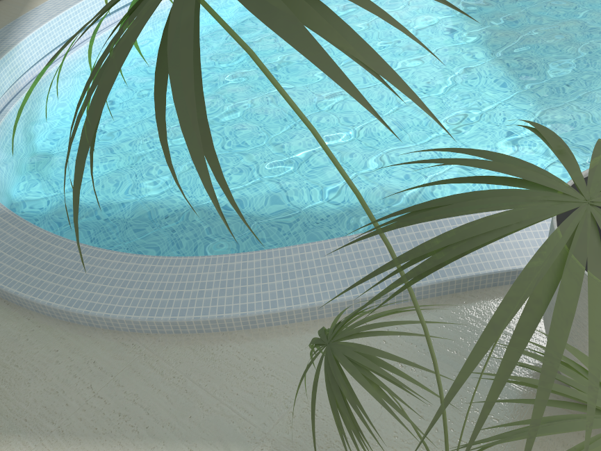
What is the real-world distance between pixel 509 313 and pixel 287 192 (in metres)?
2.83

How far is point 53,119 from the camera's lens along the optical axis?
4.33m

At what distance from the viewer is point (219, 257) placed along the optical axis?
8.43 feet

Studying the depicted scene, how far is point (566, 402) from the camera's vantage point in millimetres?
1095

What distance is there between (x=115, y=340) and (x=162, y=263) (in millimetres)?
374

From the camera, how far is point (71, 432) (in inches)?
82.9

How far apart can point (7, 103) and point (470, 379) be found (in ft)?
13.2

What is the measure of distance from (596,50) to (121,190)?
129 inches

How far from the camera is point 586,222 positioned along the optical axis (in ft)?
2.05

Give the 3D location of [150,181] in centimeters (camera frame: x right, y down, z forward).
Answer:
(-89, -26, 363)

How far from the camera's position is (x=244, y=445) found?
2.00 meters

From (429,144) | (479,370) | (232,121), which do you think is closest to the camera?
(479,370)

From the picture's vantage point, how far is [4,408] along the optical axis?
2212 millimetres

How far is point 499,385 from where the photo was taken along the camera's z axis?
2.00 feet

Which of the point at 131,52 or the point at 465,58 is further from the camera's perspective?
the point at 131,52

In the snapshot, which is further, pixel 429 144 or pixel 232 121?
pixel 232 121

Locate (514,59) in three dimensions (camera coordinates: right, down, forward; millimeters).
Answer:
(1467, -1139, 4240)

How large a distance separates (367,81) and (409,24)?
93 centimetres

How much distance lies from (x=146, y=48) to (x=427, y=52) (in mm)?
2283

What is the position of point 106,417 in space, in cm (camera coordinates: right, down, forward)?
(-67, 67, 214)

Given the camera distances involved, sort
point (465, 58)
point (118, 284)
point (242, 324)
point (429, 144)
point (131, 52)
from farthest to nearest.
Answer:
1. point (131, 52)
2. point (465, 58)
3. point (429, 144)
4. point (118, 284)
5. point (242, 324)

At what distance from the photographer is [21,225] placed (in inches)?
114

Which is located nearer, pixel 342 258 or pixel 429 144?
pixel 342 258
